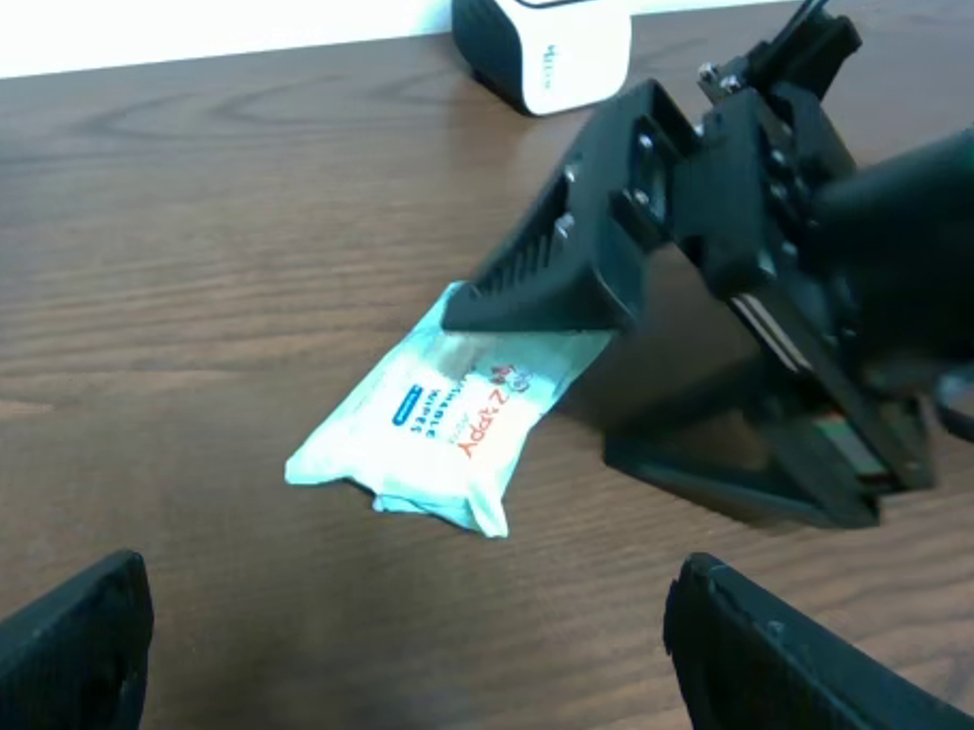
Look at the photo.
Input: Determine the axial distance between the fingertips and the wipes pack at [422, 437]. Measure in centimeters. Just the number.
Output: 13.6
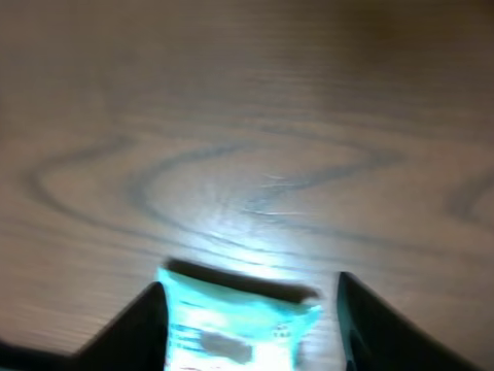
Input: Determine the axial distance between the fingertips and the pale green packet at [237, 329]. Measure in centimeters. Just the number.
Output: 10.2
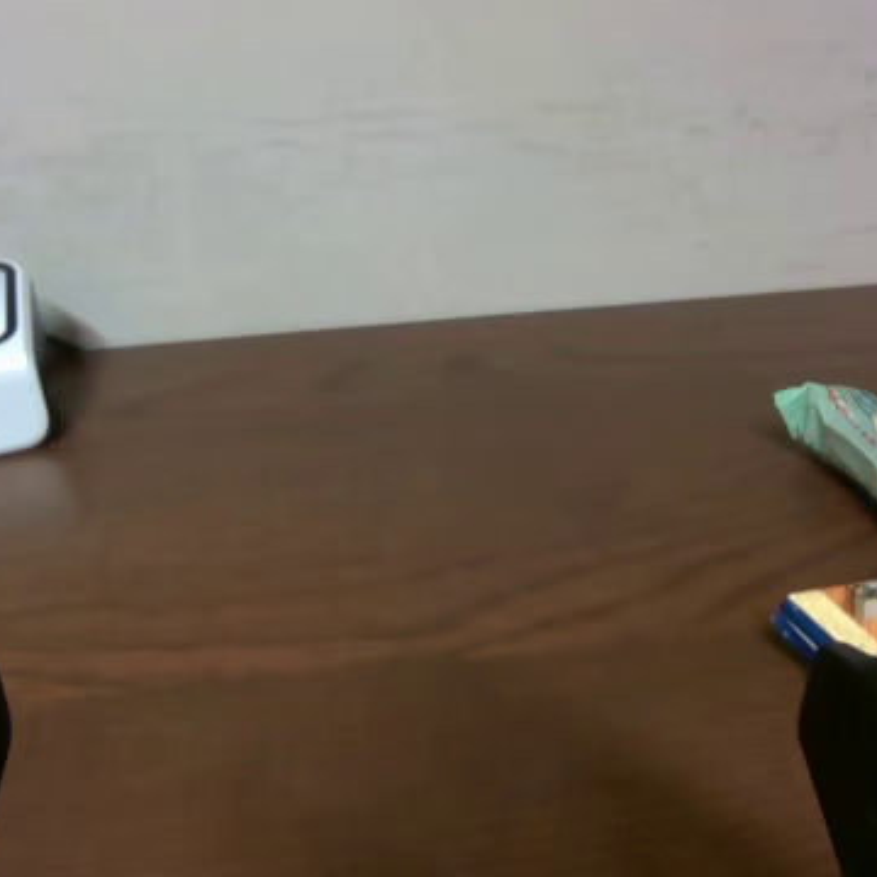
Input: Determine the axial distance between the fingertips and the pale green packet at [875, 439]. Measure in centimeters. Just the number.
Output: 28.6
